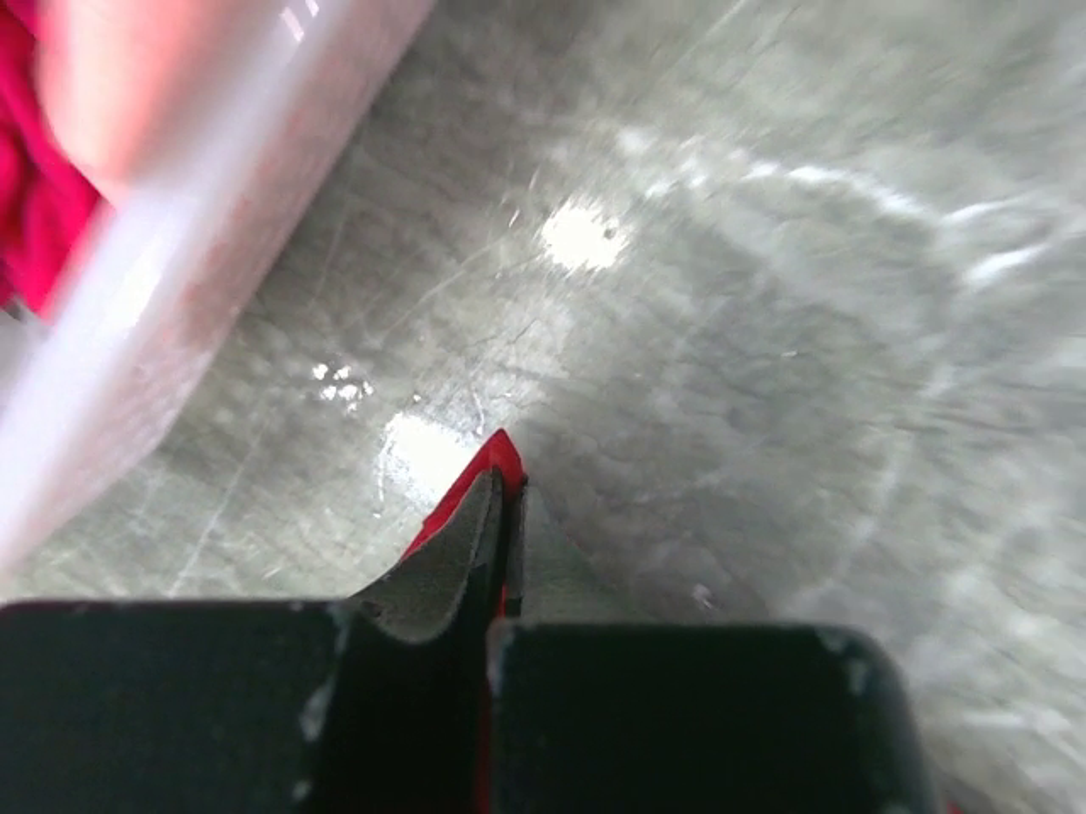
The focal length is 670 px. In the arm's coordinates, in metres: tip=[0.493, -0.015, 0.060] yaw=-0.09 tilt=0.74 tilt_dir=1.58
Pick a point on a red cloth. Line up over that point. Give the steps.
Red cloth: at (46, 202)
Going straight down, the gripper lands at: (536, 447)
Offset right in the image ≈ -0.135 m
Offset up in the image ≈ 0.068 m
Image right, in the arm's axes = (cos(yaw), sin(yaw)) = (cos(-0.09), sin(-0.09)) = (0.996, -0.090)
Image up, in the arm's axes = (-sin(yaw), cos(yaw)) = (0.090, 0.996)
Move = offset right × image right + offset up × image up = -0.135 × (0.996, -0.090) + 0.068 × (0.090, 0.996) = (-0.128, 0.080) m
Target = tip + move = (0.493, -0.015) + (-0.128, 0.080) = (0.365, 0.065) m
Distance to move = √((-0.128)² + 0.080²) = 0.151 m
Lined up to begin with (within 0.02 m)? 0.151 ≥ 0.02, so no
